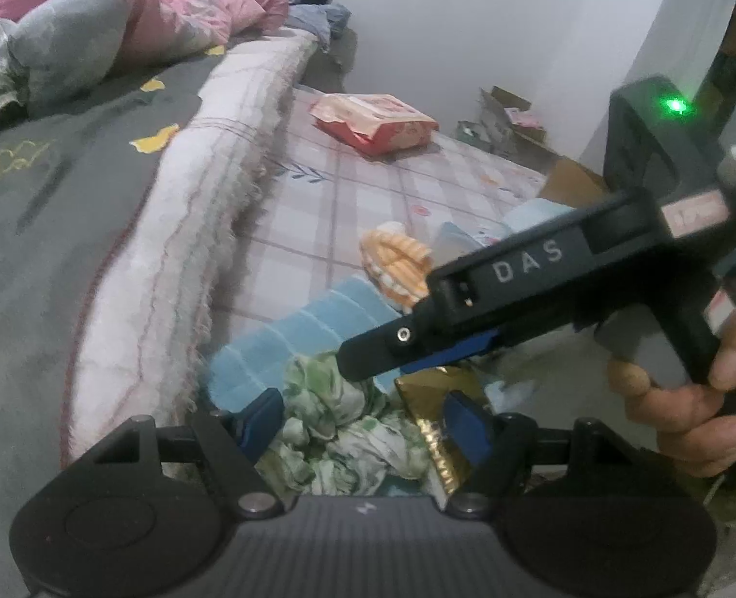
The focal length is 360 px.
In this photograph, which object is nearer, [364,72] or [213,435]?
[213,435]

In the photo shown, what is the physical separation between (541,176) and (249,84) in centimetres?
60.9

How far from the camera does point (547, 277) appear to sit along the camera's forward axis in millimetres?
84

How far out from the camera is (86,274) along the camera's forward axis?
127 mm

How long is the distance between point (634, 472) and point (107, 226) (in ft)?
0.747

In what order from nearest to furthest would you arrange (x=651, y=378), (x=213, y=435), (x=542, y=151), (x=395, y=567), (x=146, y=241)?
1. (x=395, y=567)
2. (x=213, y=435)
3. (x=651, y=378)
4. (x=146, y=241)
5. (x=542, y=151)

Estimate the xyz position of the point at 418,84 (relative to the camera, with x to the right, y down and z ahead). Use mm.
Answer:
(272, -1167, 1712)

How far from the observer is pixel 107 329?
0.120 m

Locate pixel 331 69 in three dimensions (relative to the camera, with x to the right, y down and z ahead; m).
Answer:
(-0.191, -1.219, 1.630)

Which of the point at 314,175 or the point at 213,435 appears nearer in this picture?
the point at 213,435

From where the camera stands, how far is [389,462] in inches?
5.46

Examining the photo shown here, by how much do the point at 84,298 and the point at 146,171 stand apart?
113mm

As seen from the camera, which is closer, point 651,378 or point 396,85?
point 651,378

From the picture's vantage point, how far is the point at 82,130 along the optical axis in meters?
0.232

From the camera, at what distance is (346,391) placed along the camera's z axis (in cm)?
14.7

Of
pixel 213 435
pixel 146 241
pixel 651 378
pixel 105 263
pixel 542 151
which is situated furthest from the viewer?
pixel 542 151

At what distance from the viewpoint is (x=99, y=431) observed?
0.322 ft

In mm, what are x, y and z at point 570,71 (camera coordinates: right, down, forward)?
(1077, -1229, 1427)

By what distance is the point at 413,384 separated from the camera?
17.8 cm

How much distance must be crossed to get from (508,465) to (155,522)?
74mm

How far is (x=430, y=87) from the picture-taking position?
171.9 centimetres

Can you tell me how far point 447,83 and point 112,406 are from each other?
6.826 ft

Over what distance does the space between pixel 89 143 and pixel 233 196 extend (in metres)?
0.162
